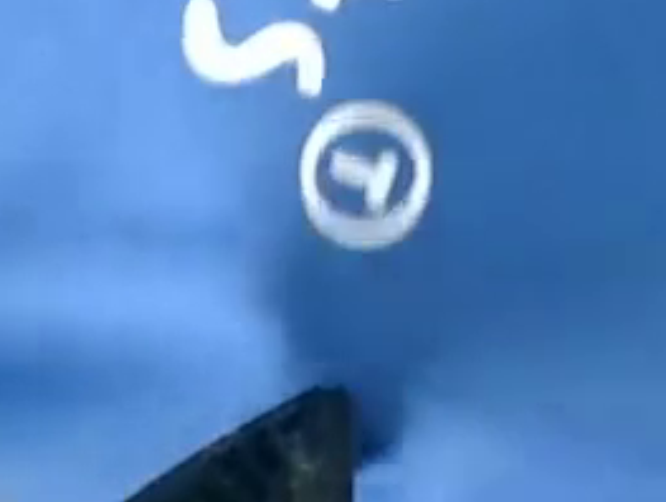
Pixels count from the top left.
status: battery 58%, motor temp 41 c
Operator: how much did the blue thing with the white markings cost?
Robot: i can't tell what it cost from a photo.
Operator: Tell me the distance between the spot at (350, 211) and the spot at (213, 467). Use cm. Roughly is fine.
Robot: 4
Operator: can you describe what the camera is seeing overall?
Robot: it's a blurry close-up of a blue surface with white markings on it, including a ring with a small mark inside and a curvy shape near the top. a dark pointed piece, probably part of the gripper, pokes in from the bottom. there's a darker shadowy patch on the blue near its tip.
Operator: The spot at (213, 467) is how far from the camera (cm)? Roughly is fine.
Robot: 12
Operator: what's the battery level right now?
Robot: the battery is at 58%.
Operator: If you measured straight from the point at (46, 13) to the spot at (29, 335) with a ruler, what would you get (cm)? Roughly is fine.
Robot: 4
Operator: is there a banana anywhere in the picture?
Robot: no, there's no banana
